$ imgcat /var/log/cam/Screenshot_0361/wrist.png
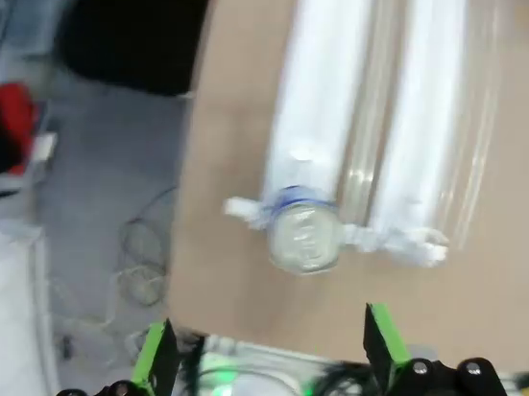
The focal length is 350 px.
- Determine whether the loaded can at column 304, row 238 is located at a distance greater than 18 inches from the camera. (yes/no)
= No
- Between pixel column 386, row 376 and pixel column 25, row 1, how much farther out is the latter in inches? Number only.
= 37.0
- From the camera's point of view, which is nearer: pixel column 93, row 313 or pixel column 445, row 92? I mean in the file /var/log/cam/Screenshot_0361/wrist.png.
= pixel column 445, row 92
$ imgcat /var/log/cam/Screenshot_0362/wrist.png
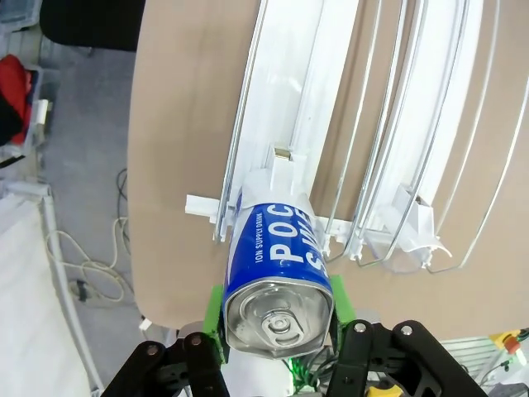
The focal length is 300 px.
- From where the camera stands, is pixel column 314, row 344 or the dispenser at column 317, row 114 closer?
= pixel column 314, row 344
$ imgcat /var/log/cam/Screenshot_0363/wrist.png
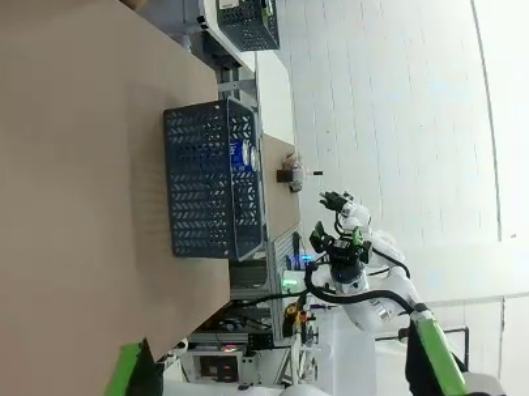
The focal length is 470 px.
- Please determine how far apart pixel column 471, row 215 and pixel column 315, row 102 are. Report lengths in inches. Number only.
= 68.0
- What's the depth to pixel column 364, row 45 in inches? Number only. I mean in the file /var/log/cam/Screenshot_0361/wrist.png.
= 13.4
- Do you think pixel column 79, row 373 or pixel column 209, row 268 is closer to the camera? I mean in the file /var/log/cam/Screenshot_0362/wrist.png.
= pixel column 209, row 268
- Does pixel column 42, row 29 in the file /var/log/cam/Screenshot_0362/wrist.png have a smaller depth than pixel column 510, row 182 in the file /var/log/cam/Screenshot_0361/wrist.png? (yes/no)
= No
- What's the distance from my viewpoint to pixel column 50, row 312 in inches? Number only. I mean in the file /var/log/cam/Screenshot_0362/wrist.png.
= 53.0
